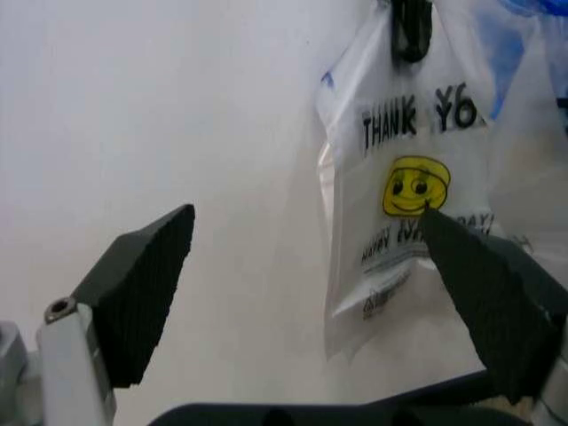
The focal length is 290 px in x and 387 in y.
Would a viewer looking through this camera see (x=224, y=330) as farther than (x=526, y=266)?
Yes

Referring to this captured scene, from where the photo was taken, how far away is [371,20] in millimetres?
404

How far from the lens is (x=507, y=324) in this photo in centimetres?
8.2

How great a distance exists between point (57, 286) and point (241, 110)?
1.155ft

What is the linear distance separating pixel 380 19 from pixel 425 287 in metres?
0.318

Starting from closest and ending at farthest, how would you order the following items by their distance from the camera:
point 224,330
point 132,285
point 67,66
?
point 132,285
point 67,66
point 224,330

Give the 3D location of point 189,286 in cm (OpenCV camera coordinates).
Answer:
(-15.1, 8.7, 47.0)

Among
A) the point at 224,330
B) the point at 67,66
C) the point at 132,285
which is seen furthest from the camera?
the point at 224,330

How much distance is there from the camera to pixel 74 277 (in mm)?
447

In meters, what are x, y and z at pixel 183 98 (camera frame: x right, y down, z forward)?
(-0.142, -0.124, 0.414)

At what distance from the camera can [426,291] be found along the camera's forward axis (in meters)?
0.477

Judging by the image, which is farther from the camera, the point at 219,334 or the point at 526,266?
the point at 219,334

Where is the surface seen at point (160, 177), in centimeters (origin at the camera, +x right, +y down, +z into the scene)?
(-18.2, -4.2, 43.2)

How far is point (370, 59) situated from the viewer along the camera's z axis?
0.390 m

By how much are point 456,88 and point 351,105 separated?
0.165 meters

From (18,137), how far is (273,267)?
390 mm

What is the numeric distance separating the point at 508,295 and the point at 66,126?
0.501m

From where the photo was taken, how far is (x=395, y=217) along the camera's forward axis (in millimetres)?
463

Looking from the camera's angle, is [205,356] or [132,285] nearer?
[132,285]

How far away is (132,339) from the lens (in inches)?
3.24

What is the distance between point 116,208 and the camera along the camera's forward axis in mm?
434

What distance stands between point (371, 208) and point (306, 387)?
0.281 metres

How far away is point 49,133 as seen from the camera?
403 mm
